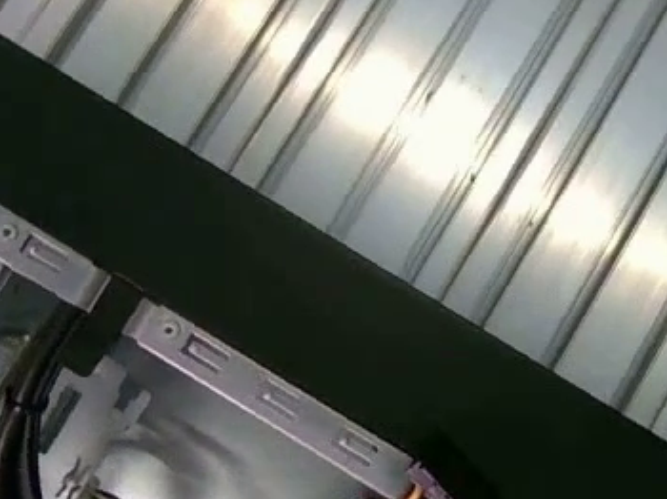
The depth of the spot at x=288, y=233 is 18.8 cm.
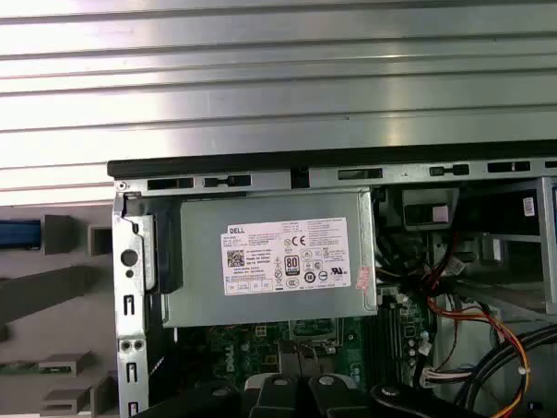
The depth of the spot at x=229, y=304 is 22.1 cm.
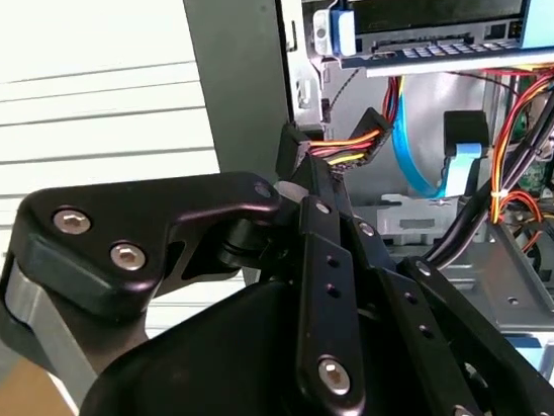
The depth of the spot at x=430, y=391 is 7.0 cm.
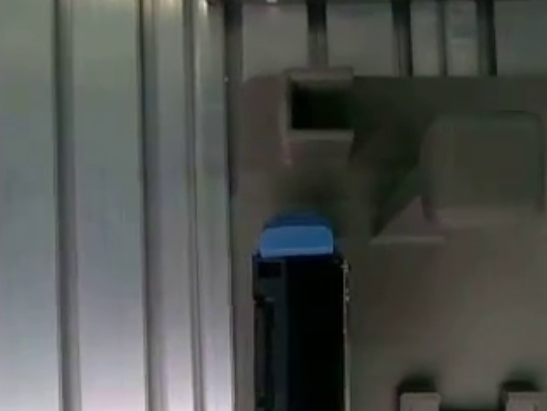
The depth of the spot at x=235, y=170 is 32.3 cm.
